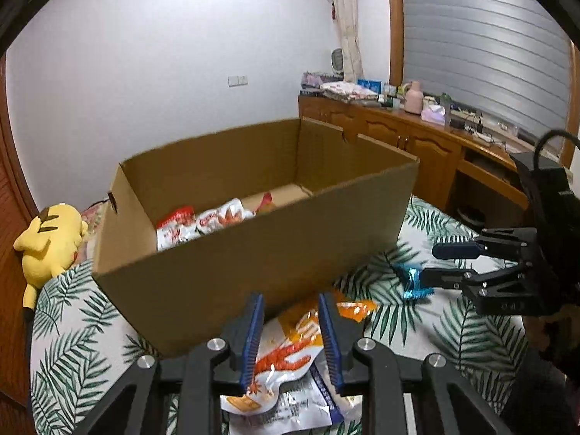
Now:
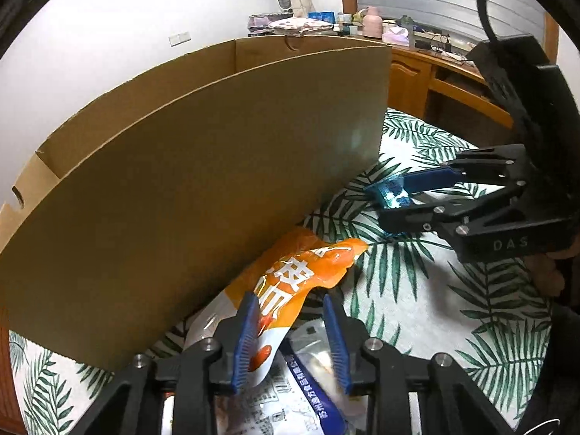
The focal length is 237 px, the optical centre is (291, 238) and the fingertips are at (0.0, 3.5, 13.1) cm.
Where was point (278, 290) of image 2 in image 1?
[315, 324]
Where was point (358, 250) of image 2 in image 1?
[370, 308]
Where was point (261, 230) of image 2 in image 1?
[302, 280]
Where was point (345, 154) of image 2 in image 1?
[372, 238]
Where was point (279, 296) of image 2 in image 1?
[315, 326]
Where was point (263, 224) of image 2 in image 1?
[304, 276]
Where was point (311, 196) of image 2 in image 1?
[342, 263]
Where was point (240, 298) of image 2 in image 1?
[287, 324]
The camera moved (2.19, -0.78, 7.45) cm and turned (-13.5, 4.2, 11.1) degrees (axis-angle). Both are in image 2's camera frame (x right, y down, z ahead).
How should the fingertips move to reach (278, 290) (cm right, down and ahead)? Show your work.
Match in image 1: (315, 324)
Lens distortion: too large to triangulate
Depth by eye ≈ 13.1 cm
Right of the camera = (x − centre x) × depth ÷ focal length = (278 − 291) × 13.1 ÷ 237 = -0.7 cm
Down from the camera = (y − centre y) × depth ÷ focal length = (290 − 238) × 13.1 ÷ 237 = 2.9 cm
From the fingertips = (right, down, depth) − fingertips = (-0.7, 2.9, 13.1) − (0.0, 3.5, 13.1) = (-0.7, -0.6, 0.0) cm
Between the fingers? yes
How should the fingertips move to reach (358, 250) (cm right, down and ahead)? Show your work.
Match in image 1: (370, 308)
Lens distortion: too large to triangulate
Depth by eye ≈ 14.5 cm
Right of the camera = (x − centre x) × depth ÷ focal length = (358 − 291) × 14.5 ÷ 237 = 4.1 cm
Down from the camera = (y − centre y) × depth ÷ focal length = (250 − 238) × 14.5 ÷ 237 = 0.7 cm
From the fingertips = (right, down, depth) − fingertips = (4.1, 0.7, 14.5) − (0.0, 3.5, 13.1) = (4.1, -2.8, 1.4) cm
Between the fingers? no
